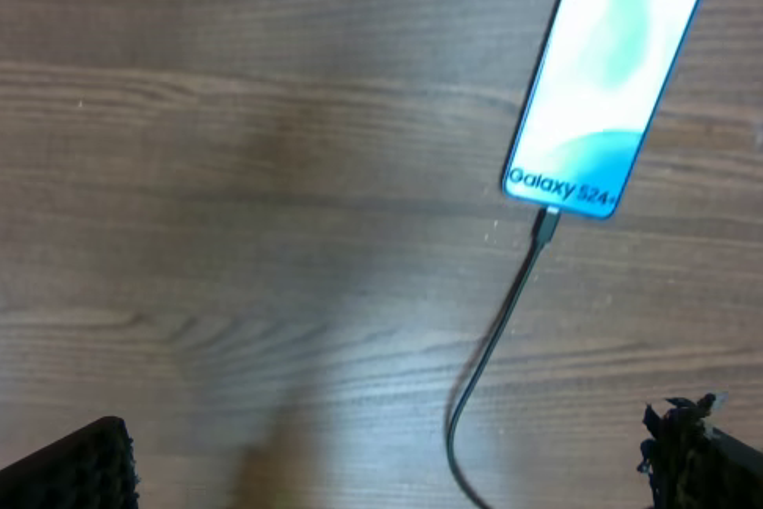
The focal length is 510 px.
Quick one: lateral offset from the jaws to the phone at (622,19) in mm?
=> right 140 millimetres
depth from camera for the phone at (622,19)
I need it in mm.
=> around 289 millimetres
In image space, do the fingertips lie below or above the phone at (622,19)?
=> below
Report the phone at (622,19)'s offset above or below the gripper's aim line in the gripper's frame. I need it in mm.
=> up 71 millimetres
